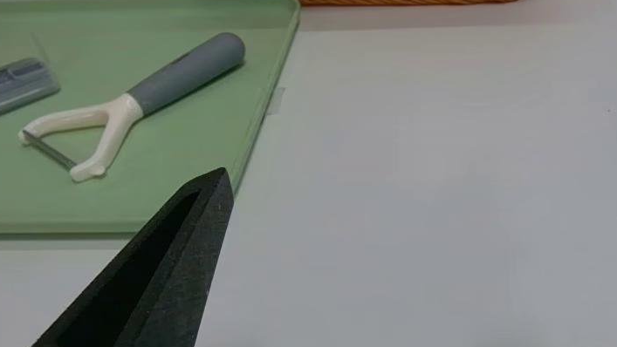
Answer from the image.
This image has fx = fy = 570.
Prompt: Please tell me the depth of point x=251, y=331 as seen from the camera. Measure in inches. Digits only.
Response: 9.0

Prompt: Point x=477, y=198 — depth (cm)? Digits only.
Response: 27.0

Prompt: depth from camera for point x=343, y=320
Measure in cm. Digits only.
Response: 22.6

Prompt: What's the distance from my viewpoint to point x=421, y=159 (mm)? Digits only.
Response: 300

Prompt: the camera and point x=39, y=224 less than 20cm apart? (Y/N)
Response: N.

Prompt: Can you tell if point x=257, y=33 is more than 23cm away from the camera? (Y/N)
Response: Y.

